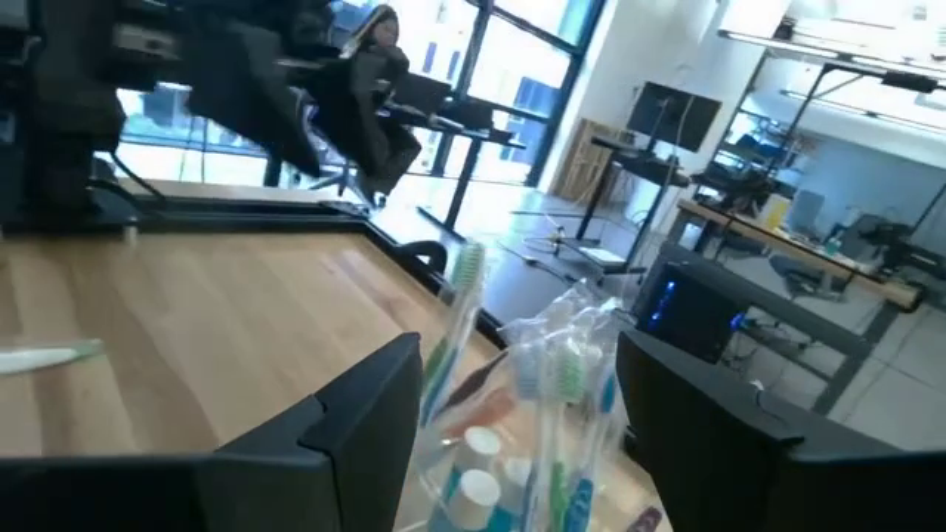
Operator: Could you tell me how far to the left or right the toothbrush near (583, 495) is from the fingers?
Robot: Right 4.2 centimetres.
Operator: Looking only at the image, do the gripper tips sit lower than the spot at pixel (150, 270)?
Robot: Yes.
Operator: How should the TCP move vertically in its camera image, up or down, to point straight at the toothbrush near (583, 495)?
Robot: Down.
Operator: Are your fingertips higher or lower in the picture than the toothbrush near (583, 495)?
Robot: Higher.
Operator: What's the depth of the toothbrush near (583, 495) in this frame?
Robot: About 24.7 centimetres.
